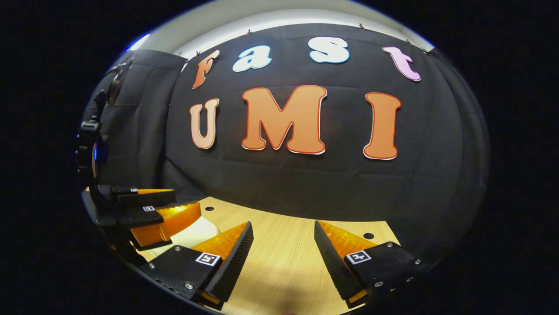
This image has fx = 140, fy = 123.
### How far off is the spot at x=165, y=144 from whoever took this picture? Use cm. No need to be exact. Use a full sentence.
The z-distance from the camera to the spot at x=165, y=144 is 80 cm.

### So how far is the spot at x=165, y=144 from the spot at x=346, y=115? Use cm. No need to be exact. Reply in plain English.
Straight-line distance, the spot at x=165, y=144 to the spot at x=346, y=115: 118 cm.

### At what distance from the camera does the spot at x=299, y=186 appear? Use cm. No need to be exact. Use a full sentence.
Along the camera's viewing axis, the spot at x=299, y=186 is 58 cm out.

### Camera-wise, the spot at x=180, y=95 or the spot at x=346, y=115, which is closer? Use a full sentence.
Between the spot at x=180, y=95 and the spot at x=346, y=115, the lens is nearest to the spot at x=346, y=115.

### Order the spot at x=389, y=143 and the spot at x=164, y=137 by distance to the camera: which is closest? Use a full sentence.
For the spot at x=389, y=143 versus the spot at x=164, y=137, closer to the camera is the spot at x=389, y=143.

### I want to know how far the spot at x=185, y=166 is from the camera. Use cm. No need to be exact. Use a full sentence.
The camera sees the spot at x=185, y=166 at a depth of 79 cm.

